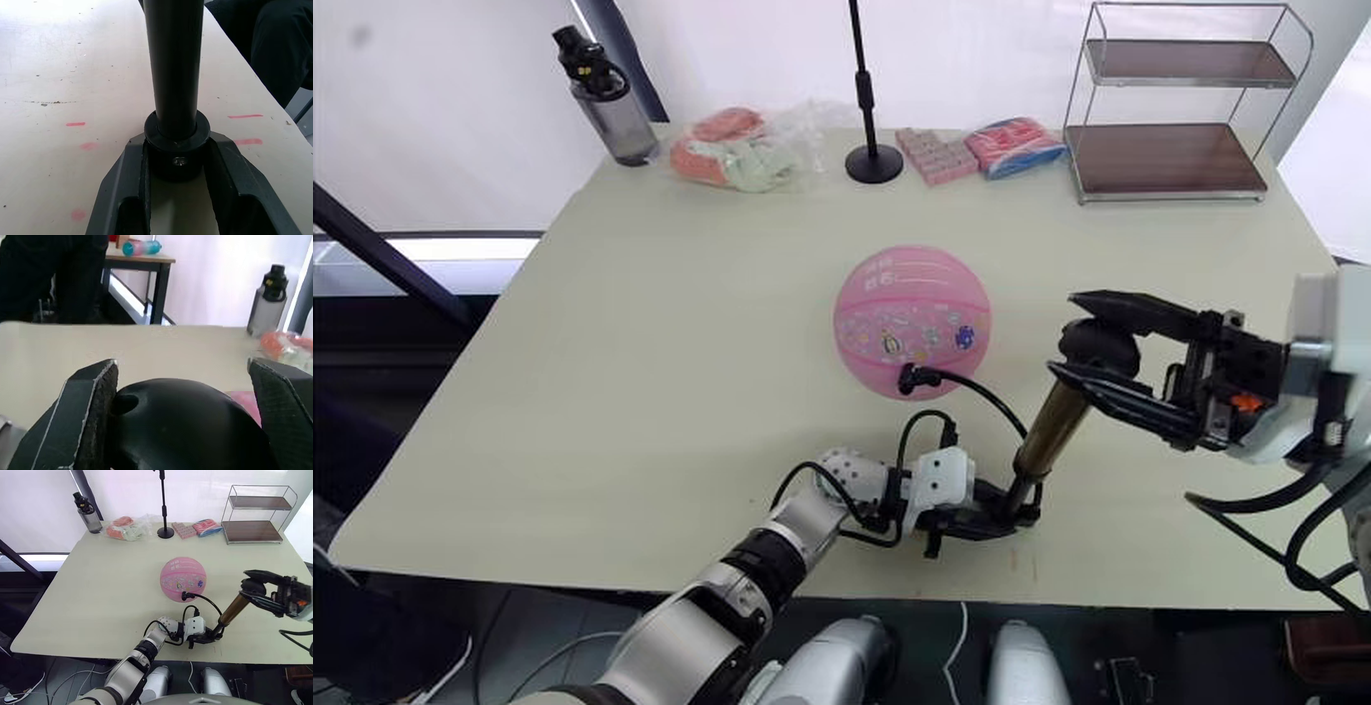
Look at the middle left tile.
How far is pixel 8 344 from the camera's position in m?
0.708

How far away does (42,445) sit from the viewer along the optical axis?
6.1 cm

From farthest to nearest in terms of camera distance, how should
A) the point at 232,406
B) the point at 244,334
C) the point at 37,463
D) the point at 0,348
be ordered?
1. the point at 244,334
2. the point at 0,348
3. the point at 232,406
4. the point at 37,463

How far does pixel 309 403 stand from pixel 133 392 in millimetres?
43

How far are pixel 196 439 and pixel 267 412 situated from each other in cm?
2.4

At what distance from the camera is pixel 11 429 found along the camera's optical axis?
0.319 m

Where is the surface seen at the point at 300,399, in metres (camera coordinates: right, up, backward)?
(0.031, -0.010, -0.070)

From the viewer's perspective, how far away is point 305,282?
1028mm

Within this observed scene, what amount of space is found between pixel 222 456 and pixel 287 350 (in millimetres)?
693

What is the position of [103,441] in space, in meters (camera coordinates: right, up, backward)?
(-0.013, -0.021, -0.079)

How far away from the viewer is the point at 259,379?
0.090 metres

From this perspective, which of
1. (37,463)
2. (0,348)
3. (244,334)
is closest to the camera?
(37,463)

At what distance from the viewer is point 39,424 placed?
0.216 ft

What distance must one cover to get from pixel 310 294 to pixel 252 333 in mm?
252

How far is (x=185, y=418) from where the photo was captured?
0.077 meters

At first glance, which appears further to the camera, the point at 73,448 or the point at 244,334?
the point at 244,334

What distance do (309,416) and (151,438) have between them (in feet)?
0.110

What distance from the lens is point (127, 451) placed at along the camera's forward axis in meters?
0.073

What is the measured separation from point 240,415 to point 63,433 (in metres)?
0.045

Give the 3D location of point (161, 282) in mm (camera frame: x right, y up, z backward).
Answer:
(21, 369, -1726)

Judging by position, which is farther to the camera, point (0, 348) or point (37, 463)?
point (0, 348)

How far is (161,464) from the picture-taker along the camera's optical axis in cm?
6.9

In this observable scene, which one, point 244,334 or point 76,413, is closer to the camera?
point 76,413
